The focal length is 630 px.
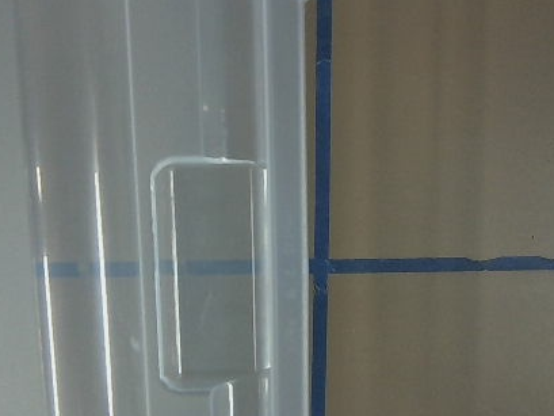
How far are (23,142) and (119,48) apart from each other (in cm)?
8.5

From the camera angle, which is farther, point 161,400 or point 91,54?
point 161,400

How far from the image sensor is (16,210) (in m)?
0.41

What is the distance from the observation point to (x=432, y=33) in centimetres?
41.1

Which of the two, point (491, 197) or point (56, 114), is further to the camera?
point (491, 197)

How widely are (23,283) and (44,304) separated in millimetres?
19

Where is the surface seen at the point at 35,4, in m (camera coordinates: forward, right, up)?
(0.390, -0.147, 0.124)

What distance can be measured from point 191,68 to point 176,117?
0.03 metres

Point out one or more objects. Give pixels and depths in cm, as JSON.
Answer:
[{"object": "end notch", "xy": [210, 267], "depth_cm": 42.3}]

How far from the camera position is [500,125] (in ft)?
1.39

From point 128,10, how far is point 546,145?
0.29 metres

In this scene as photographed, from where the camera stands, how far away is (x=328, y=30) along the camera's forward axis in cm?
40.6

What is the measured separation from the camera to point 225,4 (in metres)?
0.40

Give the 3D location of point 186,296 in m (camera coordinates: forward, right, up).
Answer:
(0.425, -0.061, -0.059)

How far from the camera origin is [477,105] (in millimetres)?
421

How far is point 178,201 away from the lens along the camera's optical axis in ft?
1.36

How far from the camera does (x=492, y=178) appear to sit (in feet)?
1.41
